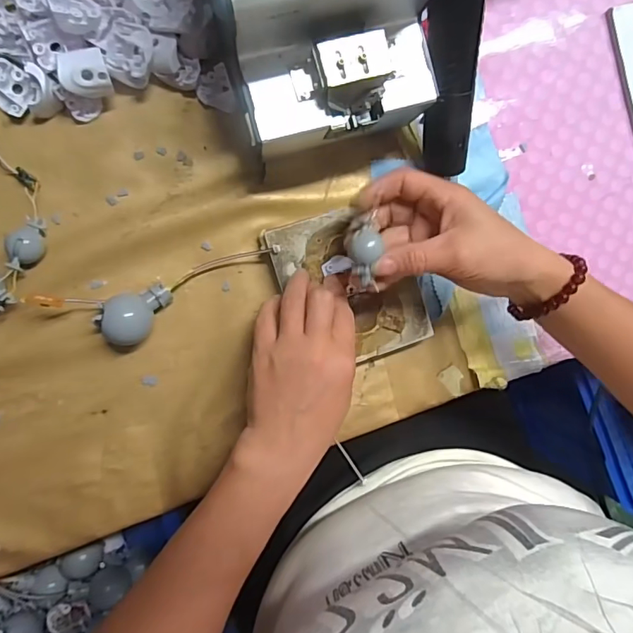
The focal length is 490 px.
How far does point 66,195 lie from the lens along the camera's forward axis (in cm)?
37.1

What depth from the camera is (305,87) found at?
0.993 feet

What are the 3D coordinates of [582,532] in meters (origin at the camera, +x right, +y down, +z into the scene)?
(0.114, 0.090, 0.217)

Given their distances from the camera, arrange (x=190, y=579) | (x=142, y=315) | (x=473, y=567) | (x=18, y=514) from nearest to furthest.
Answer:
1. (x=473, y=567)
2. (x=190, y=579)
3. (x=142, y=315)
4. (x=18, y=514)

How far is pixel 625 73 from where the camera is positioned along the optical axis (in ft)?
1.359

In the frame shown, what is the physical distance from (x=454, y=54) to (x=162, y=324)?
11.37 inches

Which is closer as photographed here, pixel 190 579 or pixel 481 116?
pixel 190 579

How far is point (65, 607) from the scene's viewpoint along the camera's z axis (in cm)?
50.5

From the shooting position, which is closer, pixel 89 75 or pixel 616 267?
pixel 89 75

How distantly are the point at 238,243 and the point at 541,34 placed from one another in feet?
1.041

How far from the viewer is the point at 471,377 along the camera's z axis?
421mm

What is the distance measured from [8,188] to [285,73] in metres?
0.223

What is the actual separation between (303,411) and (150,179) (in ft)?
0.701

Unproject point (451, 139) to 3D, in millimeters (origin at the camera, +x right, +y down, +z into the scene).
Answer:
(100, -132, 349)

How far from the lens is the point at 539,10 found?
0.400 meters

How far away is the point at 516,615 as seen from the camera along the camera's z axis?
200mm

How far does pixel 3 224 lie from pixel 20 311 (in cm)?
6.5

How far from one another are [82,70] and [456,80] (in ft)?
0.846

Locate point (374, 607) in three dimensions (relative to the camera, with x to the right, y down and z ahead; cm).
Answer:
(2.6, 12.3, 22.7)

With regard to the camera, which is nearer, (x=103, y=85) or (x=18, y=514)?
(x=103, y=85)

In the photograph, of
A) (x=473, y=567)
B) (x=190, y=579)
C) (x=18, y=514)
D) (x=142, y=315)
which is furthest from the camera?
(x=18, y=514)

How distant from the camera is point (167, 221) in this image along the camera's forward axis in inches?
14.73

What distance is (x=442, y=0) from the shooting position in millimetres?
300
